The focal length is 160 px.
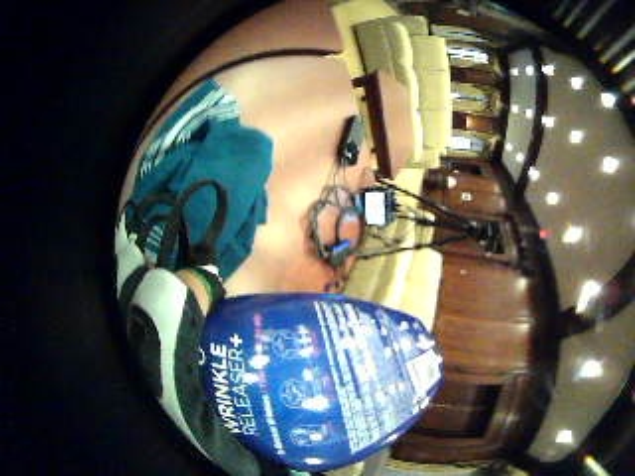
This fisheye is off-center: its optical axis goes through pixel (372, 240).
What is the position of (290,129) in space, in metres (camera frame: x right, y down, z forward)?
(-0.210, -0.283, 0.319)

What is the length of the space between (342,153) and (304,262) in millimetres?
357

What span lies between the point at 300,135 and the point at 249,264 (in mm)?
341

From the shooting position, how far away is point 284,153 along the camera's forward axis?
12.27 inches

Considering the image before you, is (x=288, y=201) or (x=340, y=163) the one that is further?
(x=340, y=163)

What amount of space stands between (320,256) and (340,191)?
207 millimetres

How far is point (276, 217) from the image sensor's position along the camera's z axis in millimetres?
298

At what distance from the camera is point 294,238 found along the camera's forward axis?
0.34 metres

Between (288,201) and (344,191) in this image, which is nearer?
(288,201)

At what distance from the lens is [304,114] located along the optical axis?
0.35m

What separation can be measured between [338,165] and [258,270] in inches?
14.73

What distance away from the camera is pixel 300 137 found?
346 millimetres

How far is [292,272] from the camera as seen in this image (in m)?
0.32

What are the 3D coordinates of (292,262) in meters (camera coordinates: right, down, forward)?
(-0.174, 0.050, 0.326)

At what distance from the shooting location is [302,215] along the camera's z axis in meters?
0.36

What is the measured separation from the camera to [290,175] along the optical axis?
328 millimetres

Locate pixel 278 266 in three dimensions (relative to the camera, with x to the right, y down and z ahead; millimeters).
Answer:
(-192, 55, 296)

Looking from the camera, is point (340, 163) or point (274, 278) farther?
point (340, 163)

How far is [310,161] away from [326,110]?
240mm

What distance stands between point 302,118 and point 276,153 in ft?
0.52

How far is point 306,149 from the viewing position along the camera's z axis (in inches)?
14.33
